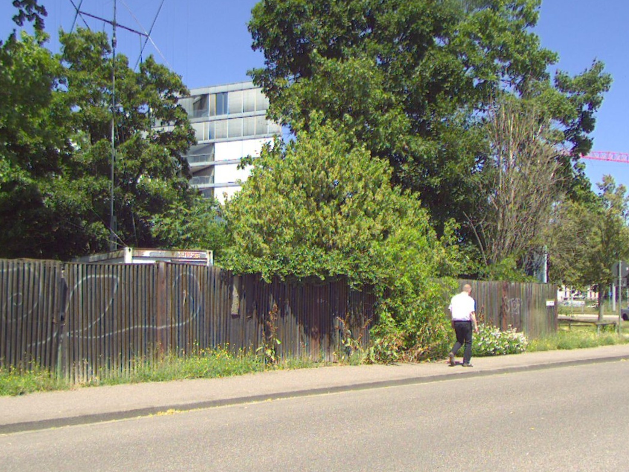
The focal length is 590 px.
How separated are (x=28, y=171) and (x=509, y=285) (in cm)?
2128

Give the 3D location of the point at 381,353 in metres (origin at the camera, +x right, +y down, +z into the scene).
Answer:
(1.55, 2.67, 14.20)

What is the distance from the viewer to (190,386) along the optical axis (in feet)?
29.4

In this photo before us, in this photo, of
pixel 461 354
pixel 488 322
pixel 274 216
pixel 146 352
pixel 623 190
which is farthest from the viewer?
pixel 623 190

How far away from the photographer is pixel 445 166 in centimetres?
2087

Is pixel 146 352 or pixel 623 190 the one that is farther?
pixel 623 190

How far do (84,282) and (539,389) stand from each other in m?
7.92

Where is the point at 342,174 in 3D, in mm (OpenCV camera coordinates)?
(775, -1696, 17758)

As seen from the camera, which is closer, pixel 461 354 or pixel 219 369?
pixel 219 369

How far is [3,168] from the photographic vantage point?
1002 inches

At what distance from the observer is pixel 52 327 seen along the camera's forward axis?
922 cm

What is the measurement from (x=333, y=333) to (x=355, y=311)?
3.13ft

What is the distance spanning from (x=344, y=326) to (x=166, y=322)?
478 cm

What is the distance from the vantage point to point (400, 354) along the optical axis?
1417 cm

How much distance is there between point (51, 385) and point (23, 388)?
0.46m

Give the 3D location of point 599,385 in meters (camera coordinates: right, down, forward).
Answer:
(4.87, 2.52, 10.86)

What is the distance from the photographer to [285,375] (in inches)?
419

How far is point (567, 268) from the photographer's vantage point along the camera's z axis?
40.6m

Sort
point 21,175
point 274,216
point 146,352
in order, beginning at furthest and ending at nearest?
point 21,175
point 274,216
point 146,352

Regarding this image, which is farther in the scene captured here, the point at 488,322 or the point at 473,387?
the point at 488,322

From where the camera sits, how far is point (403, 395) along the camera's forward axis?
9444mm

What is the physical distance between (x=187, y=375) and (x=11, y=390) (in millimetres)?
3021

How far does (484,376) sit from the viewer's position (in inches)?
469
